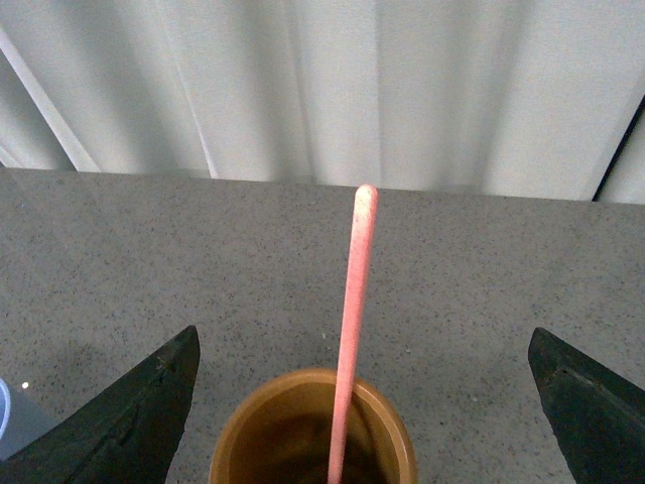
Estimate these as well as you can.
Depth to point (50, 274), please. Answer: 0.421 metres
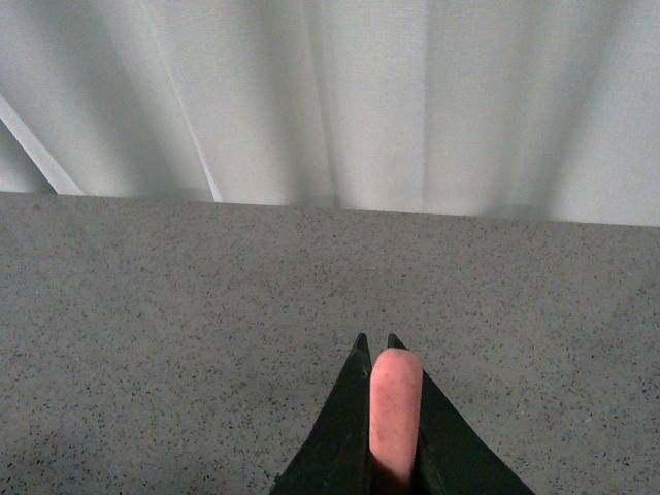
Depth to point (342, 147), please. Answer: 0.374 metres
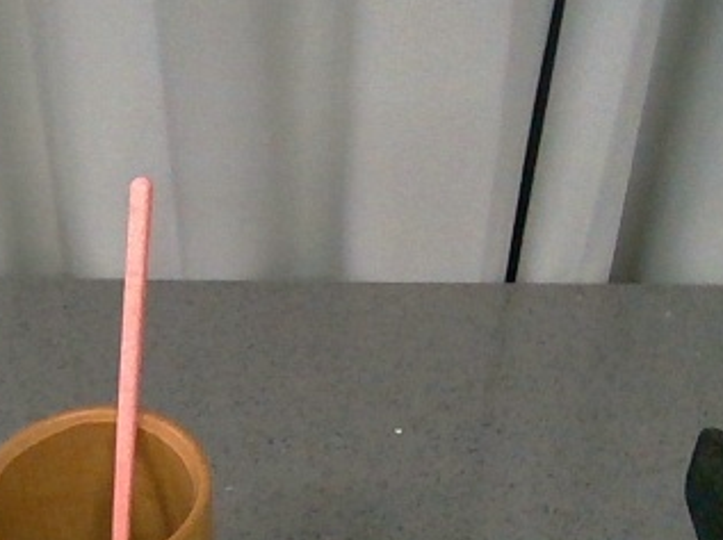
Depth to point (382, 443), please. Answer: 0.519 metres
